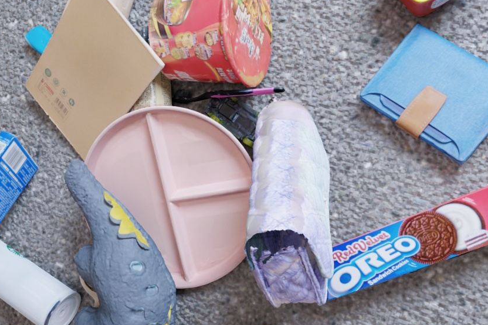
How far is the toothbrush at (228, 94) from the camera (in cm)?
63.8
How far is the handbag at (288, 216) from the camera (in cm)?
55.0
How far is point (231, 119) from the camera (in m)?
0.642
